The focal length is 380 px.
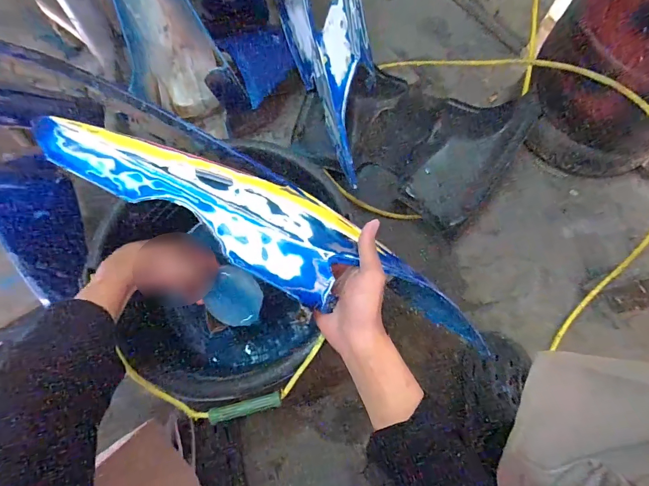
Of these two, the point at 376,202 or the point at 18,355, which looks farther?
the point at 376,202

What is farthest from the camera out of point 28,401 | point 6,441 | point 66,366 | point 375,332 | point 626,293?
point 626,293

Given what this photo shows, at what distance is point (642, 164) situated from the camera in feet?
2.38

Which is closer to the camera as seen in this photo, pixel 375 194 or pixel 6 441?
pixel 6 441

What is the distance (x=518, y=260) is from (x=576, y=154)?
230 millimetres

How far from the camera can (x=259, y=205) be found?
37.3 centimetres

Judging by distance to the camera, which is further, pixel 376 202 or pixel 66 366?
pixel 376 202

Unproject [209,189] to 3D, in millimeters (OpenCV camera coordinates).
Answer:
(-110, -51, 359)

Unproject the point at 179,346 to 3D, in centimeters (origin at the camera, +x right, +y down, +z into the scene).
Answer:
(-16.6, 11.8, 42.8)

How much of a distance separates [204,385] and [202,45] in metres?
0.65

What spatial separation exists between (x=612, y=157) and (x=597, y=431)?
541 mm

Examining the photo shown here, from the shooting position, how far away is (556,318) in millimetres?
685

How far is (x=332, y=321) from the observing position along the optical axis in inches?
15.46

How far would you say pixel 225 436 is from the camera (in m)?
0.59

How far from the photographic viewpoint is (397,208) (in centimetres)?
73.9

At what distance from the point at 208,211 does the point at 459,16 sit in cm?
91.1

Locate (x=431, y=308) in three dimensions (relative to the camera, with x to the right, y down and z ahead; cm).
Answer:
(13.7, 8.4, 48.4)

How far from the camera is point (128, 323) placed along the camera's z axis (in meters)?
0.39

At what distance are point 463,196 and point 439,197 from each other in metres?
0.04

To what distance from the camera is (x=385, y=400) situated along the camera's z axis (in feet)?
1.17

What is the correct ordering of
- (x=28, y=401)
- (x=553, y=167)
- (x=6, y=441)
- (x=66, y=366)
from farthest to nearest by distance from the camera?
(x=553, y=167), (x=66, y=366), (x=28, y=401), (x=6, y=441)

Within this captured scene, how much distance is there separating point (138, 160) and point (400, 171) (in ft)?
1.67

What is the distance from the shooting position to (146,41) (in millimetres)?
733
